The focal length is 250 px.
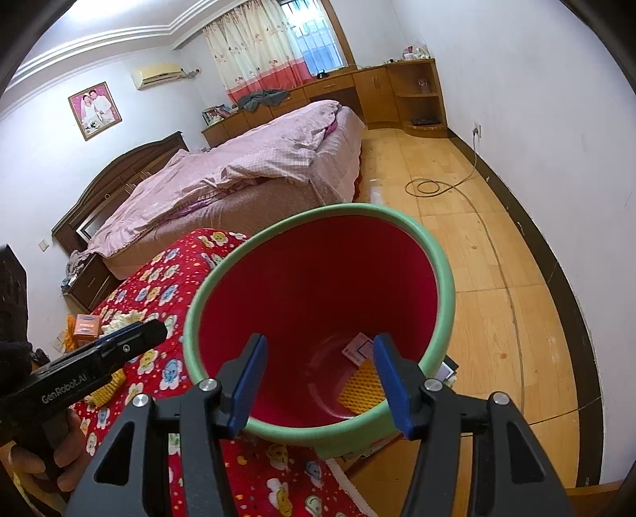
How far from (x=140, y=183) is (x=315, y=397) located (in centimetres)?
260.0

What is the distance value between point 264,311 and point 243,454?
0.643 ft

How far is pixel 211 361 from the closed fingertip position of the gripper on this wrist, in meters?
0.14

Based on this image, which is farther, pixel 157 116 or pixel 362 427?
pixel 157 116

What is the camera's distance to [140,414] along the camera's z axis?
5.3cm

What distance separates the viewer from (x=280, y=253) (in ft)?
1.00

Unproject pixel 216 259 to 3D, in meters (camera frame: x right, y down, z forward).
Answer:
(-0.186, -0.031, 0.417)

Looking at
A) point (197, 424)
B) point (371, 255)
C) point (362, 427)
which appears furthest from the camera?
point (371, 255)

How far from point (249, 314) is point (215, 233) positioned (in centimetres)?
27.8

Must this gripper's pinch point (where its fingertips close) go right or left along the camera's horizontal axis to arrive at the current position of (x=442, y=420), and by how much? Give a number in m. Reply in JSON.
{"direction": "right", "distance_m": 0.036}

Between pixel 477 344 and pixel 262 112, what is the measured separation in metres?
3.40

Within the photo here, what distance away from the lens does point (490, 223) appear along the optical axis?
3.126 ft

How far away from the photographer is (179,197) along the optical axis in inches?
41.11

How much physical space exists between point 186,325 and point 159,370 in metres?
0.08

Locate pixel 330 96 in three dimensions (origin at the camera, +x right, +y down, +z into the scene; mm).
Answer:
(143, -2239, 2423)

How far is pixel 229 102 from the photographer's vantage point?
2.88m

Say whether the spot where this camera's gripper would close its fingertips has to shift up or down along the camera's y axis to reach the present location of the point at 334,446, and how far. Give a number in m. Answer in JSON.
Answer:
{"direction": "down", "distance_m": 0.077}

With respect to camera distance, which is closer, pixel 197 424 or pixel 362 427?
pixel 197 424

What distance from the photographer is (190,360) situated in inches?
7.15

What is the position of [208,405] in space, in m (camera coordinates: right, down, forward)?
(-0.036, 0.042, 0.065)

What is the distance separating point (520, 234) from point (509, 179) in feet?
0.95

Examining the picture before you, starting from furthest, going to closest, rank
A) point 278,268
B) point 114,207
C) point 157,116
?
point 157,116
point 114,207
point 278,268

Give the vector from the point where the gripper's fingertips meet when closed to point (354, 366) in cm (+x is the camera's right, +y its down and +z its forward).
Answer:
(5.8, 11.2, 25.4)

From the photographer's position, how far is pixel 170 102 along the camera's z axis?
2285 mm

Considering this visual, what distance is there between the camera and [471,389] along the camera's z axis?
548mm

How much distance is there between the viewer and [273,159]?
0.77m

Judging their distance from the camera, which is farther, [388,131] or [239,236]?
[388,131]
